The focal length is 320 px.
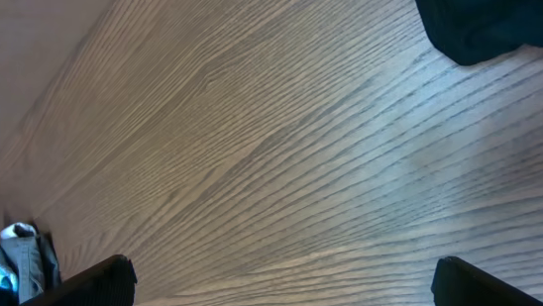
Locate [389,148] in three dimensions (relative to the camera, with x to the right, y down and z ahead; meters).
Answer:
(0.096, -0.004, 0.256)

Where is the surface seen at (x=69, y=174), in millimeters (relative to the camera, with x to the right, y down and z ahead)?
(-327, 36, 531)

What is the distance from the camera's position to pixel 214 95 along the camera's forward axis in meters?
0.346

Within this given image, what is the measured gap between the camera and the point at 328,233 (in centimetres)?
29.5

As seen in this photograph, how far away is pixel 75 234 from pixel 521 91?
62.6 cm

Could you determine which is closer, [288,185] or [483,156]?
[483,156]

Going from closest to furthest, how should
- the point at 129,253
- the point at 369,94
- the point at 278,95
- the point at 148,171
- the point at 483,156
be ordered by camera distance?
the point at 483,156
the point at 369,94
the point at 278,95
the point at 148,171
the point at 129,253

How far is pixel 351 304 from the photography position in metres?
0.291

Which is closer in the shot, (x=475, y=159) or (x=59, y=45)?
(x=475, y=159)

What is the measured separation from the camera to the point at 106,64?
17.31 inches

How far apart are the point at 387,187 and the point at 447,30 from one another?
0.407ft

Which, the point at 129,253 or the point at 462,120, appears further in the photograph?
the point at 129,253

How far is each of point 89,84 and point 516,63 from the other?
498 mm

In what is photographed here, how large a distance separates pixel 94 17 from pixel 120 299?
1.487ft

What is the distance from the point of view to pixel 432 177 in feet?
0.791

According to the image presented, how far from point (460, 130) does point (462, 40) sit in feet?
0.214

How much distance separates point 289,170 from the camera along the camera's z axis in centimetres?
30.9

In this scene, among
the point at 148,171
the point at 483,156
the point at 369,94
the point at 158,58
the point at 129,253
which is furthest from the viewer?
the point at 129,253

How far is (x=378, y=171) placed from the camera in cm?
26.3

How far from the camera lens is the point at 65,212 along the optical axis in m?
0.554

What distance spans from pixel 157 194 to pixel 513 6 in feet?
1.309

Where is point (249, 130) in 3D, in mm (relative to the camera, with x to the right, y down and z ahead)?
(-22, -23, 328)

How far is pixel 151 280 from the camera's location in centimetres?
45.0
